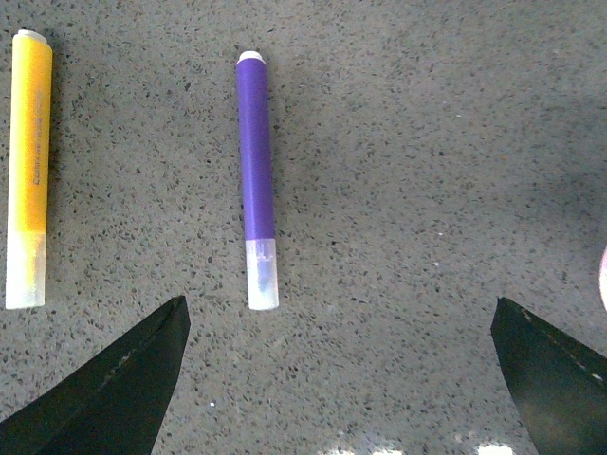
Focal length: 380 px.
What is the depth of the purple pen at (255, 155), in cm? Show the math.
Physical span: about 13.3 cm
Edge pixels: (250, 51), (264, 310)
Span in the image = sqrt((264 - 250)^2 + (310 - 51)^2) = 259 px
Distance from the camera = focal length * physical span / span in the image = 380 * 13.3 / 259 = 19.5 cm
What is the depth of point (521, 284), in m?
0.215
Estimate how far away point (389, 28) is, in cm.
22.0
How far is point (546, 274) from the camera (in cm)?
21.8
